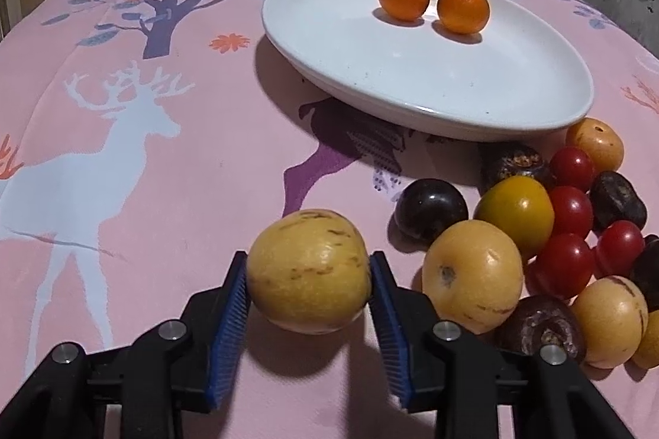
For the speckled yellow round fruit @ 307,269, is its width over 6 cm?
no
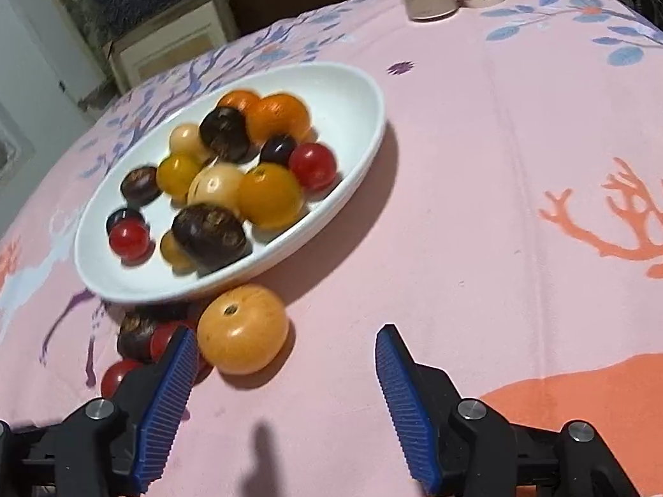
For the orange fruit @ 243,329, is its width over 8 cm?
no
